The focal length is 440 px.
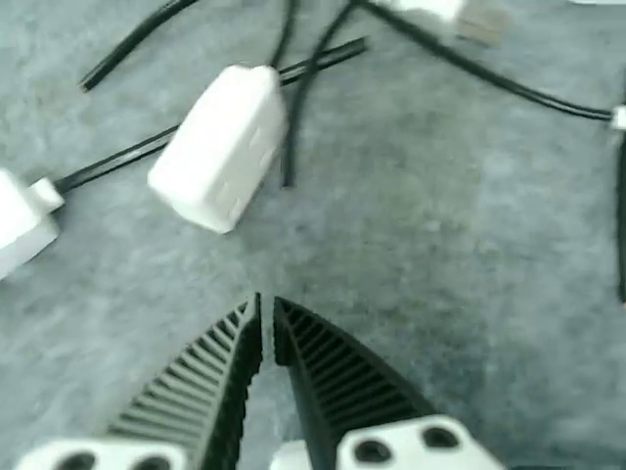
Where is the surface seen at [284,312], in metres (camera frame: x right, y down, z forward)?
(-0.008, 0.021, 0.121)

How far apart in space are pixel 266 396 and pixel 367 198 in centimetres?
7.5

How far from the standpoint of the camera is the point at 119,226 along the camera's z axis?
166 millimetres

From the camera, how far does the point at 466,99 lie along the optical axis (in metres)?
0.159

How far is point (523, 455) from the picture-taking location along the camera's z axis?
131mm

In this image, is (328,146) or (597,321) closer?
(597,321)

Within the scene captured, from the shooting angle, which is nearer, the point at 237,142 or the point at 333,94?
the point at 237,142

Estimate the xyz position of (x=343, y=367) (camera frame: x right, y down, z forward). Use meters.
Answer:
(0.007, 0.029, 0.097)

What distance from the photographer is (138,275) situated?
160mm

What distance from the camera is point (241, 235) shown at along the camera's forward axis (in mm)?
158

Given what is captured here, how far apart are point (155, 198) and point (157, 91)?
0.045 metres

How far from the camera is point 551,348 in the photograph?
137 mm

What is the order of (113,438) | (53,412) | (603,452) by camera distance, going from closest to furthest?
(113,438) → (603,452) → (53,412)

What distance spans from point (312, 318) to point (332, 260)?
38 mm

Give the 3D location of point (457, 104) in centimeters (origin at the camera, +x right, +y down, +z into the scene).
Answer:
(5.2, -4.7, 15.9)

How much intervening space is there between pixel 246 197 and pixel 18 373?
0.104 m

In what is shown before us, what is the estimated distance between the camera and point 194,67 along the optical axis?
0.581ft

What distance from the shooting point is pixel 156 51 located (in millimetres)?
181

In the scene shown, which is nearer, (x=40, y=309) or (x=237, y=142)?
(x=237, y=142)

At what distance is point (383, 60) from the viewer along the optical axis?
167 mm

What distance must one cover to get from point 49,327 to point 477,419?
14.9cm

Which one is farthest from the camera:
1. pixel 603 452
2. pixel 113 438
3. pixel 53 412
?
pixel 53 412

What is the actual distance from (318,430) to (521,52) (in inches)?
5.86
